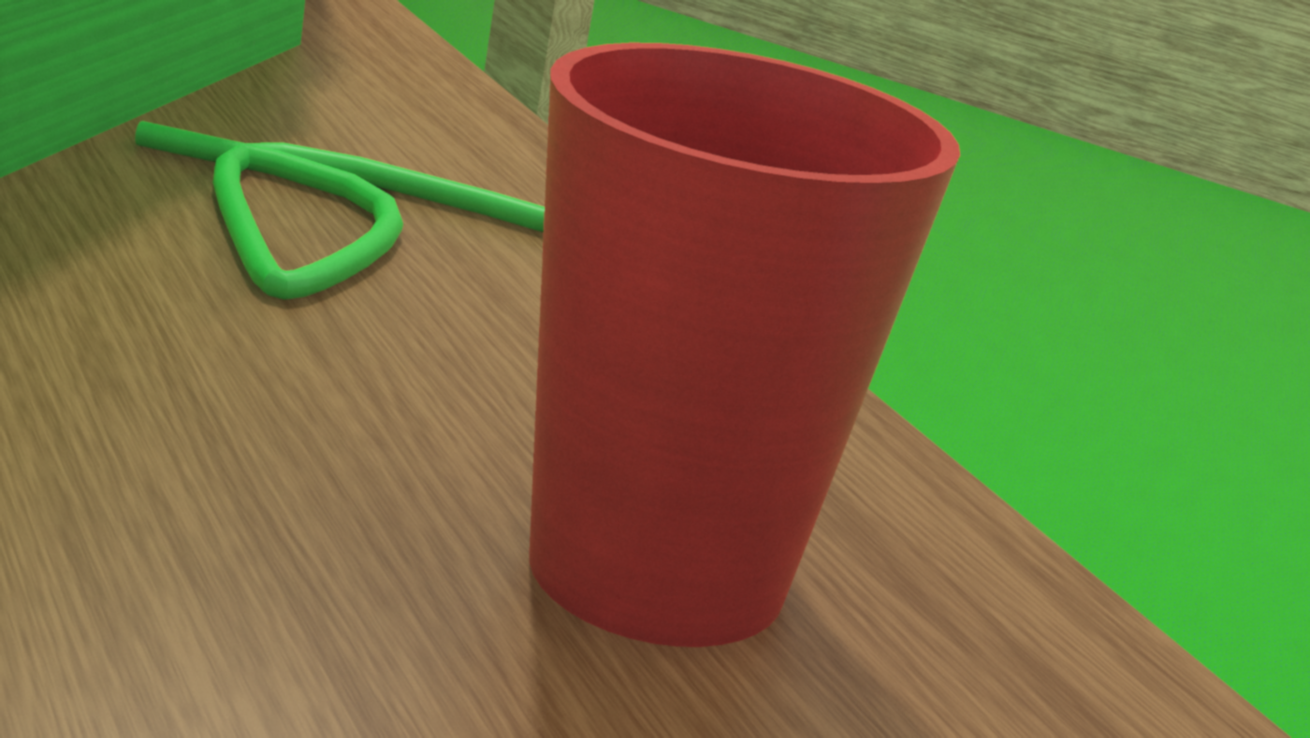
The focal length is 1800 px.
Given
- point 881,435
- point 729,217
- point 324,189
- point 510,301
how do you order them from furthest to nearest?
1. point 324,189
2. point 510,301
3. point 881,435
4. point 729,217

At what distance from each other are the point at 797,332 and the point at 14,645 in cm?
12.7

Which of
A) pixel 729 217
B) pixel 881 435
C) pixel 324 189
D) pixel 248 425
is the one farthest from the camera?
pixel 324 189

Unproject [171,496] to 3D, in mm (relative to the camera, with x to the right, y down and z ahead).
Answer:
(-85, 22, 316)

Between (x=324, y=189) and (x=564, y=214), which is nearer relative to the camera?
(x=564, y=214)

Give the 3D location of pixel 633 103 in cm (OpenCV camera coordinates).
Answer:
(-0.4, -4.6, 31.0)

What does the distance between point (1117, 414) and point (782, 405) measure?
2.24 meters

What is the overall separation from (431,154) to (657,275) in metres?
0.25

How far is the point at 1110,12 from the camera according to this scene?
359.8cm

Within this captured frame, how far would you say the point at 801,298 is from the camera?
269mm

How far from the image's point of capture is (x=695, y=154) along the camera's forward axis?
25.9cm

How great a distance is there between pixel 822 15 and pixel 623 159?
12.222 feet

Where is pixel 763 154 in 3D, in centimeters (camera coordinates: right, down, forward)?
(1.9, -3.8, 31.9)

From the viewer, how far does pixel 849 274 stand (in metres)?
0.27

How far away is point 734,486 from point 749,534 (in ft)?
0.04

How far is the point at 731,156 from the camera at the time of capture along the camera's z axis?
320mm

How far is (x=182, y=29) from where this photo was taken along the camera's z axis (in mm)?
502

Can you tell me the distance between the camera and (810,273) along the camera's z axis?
267mm

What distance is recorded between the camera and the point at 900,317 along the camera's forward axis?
261.3 cm

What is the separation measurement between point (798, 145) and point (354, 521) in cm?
10.3

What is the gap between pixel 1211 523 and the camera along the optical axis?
2.18 meters

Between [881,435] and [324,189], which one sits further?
[324,189]
